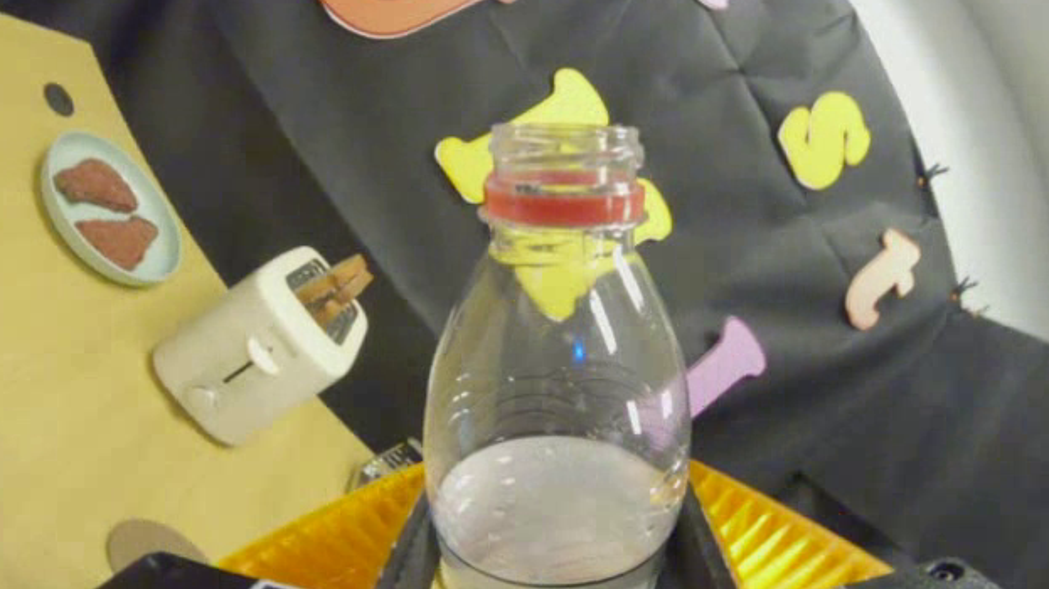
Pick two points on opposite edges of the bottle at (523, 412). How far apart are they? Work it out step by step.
Real span ≈ 5.3 cm
Endpoints: (426, 412), (686, 412)
Span in the image = 686 - 426 = 260 px
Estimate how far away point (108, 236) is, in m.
0.427
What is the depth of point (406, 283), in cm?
79.2
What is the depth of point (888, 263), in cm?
118.2
